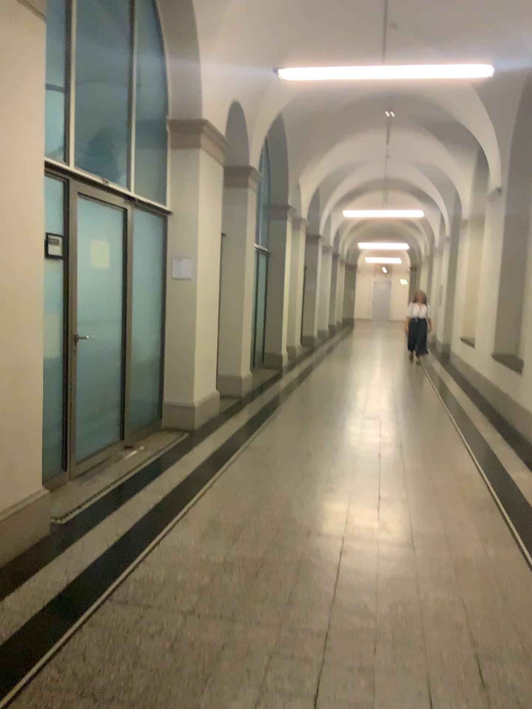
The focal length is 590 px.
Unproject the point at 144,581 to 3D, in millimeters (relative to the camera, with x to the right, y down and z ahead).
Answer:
(-575, 1118, 2803)

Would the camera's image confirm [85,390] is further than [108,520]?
Yes

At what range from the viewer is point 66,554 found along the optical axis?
10.0 feet

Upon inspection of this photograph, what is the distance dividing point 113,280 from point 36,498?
2.25 m

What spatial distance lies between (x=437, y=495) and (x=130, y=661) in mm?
2583

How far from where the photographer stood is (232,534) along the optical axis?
3371 millimetres

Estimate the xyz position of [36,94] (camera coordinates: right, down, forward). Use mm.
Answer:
(-1147, -1266, 2951)

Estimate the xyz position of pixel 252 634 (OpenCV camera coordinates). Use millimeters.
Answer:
(-52, 1184, 2424)

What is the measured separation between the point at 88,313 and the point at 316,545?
248 cm

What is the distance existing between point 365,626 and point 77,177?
3.41m

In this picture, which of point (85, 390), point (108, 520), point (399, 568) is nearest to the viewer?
point (399, 568)

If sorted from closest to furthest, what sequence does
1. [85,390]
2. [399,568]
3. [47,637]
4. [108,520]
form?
[47,637], [399,568], [108,520], [85,390]

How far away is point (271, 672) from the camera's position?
86.1 inches

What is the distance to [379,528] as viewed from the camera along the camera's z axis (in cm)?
352

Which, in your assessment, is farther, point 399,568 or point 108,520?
point 108,520

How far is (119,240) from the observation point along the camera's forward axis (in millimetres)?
4961

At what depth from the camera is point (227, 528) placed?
11.3 ft

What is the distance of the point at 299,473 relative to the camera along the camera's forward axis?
4.46 metres

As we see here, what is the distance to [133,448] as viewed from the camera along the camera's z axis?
4.95 metres

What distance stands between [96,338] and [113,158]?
61.1 inches

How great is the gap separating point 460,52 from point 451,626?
3.60 meters

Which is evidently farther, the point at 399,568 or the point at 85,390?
the point at 85,390

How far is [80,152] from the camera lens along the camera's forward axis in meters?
4.45
